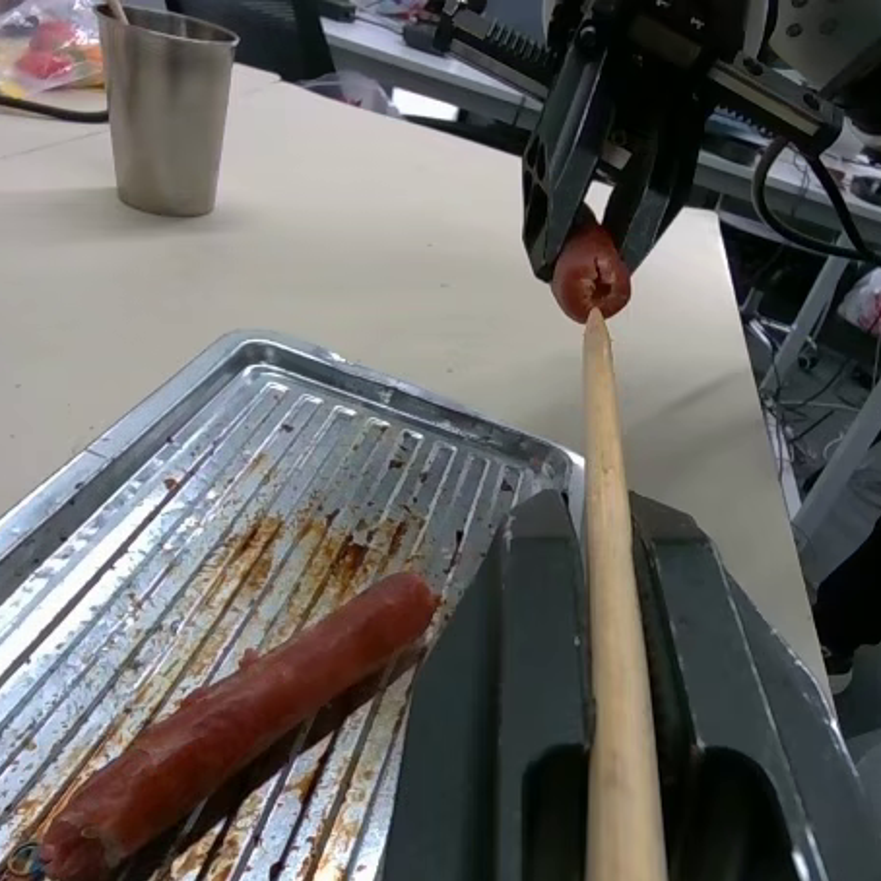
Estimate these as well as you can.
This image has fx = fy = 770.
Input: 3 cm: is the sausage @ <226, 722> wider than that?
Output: no
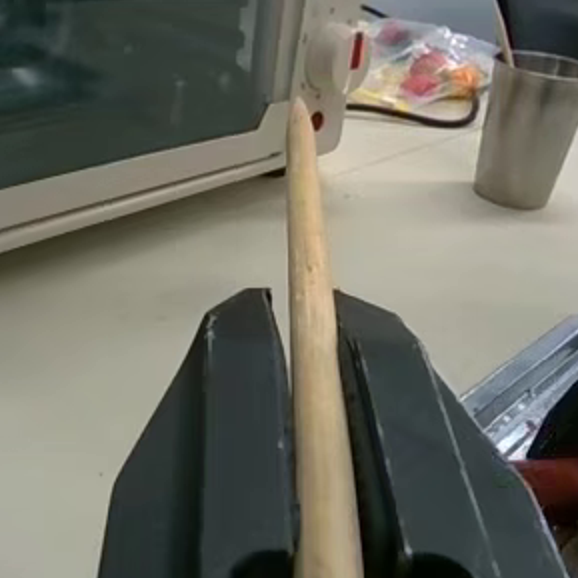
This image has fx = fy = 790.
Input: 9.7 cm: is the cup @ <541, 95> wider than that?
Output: no
